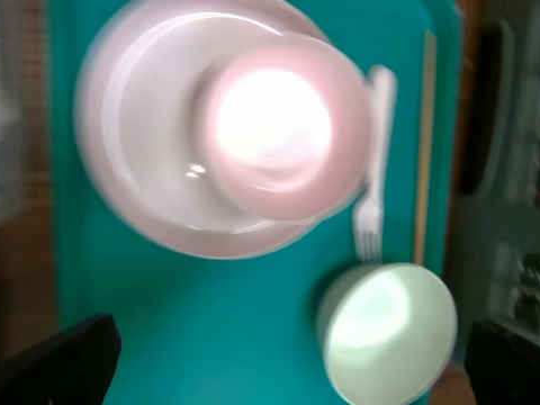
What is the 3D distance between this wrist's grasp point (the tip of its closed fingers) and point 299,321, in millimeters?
225

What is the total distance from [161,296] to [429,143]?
25.7cm

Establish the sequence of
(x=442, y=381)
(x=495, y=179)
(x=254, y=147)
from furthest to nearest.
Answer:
1. (x=442, y=381)
2. (x=495, y=179)
3. (x=254, y=147)

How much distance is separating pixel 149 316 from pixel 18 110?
6.41 inches

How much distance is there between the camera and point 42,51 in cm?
24.0

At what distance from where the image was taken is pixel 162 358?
0.927 feet

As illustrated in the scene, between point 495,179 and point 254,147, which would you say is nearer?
point 254,147

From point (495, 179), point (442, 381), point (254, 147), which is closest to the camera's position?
point (254, 147)

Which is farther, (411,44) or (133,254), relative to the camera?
(411,44)

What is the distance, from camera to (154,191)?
261 mm

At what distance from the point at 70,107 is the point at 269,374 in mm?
252

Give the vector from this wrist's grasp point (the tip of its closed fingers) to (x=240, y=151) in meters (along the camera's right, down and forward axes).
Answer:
(-0.027, -0.072, 0.178)

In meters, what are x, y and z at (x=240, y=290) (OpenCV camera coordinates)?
(-0.023, 0.070, 0.292)

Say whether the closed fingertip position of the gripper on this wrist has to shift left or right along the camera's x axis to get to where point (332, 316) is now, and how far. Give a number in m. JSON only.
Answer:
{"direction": "right", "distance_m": 0.041}

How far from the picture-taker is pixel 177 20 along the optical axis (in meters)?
0.25

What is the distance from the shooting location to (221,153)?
27.1cm

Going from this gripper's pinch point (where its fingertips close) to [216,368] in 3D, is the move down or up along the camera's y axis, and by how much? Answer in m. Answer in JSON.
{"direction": "down", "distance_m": 0.099}

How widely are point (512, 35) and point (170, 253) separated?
0.33m

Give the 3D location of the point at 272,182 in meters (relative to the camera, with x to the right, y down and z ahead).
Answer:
(0.003, -0.015, 0.282)

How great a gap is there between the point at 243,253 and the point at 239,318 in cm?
6.1

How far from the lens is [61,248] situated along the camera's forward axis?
0.26 meters

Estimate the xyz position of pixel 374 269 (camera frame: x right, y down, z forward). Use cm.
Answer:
(8.0, 5.1, 27.4)

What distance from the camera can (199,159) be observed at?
0.27m

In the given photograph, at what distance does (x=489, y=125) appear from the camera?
0.30 meters

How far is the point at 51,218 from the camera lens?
9.95 inches

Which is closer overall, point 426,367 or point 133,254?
point 133,254

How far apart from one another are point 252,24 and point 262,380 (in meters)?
0.28
